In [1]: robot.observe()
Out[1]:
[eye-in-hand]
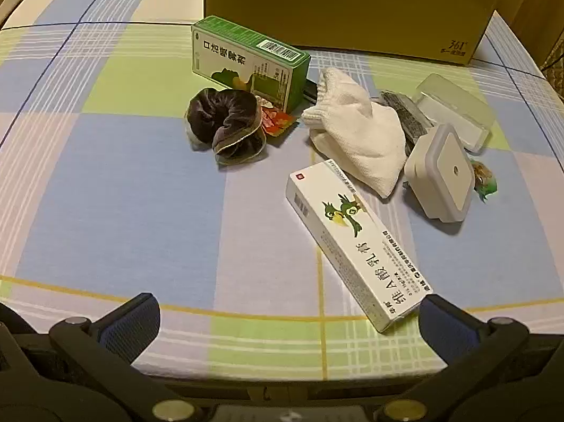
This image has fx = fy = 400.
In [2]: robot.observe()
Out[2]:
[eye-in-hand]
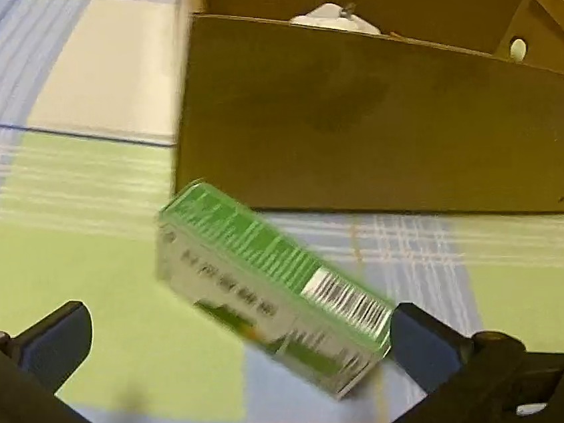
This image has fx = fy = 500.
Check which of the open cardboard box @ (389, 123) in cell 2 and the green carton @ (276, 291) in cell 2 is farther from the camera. The open cardboard box
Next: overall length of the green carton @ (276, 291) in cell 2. 4.5 inches
